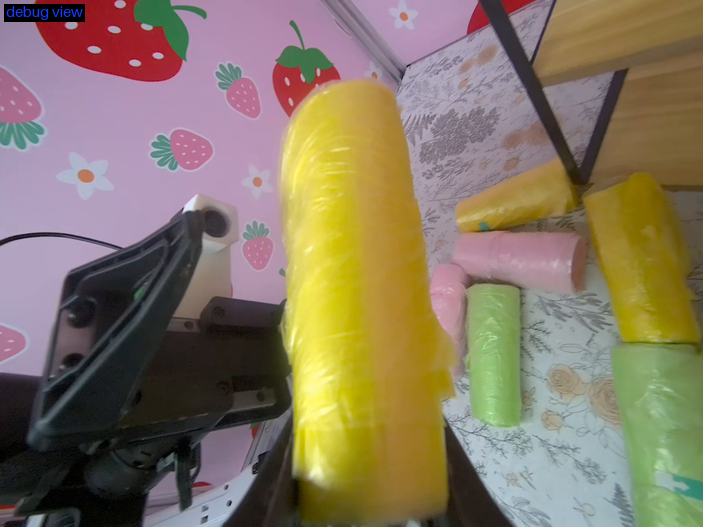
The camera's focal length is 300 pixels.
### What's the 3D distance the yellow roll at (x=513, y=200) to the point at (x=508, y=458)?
About 0.266 m

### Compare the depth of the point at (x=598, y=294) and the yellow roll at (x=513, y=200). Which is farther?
The yellow roll at (x=513, y=200)

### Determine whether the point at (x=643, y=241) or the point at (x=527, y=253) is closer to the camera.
The point at (x=643, y=241)

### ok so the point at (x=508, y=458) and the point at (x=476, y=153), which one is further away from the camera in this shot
The point at (x=476, y=153)

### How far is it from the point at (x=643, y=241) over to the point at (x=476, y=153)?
About 0.275 m

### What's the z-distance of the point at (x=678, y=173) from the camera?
About 0.265 m

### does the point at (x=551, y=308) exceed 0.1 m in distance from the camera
Yes

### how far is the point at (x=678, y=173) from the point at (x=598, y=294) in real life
About 0.126 m

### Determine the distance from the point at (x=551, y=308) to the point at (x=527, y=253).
About 0.065 m

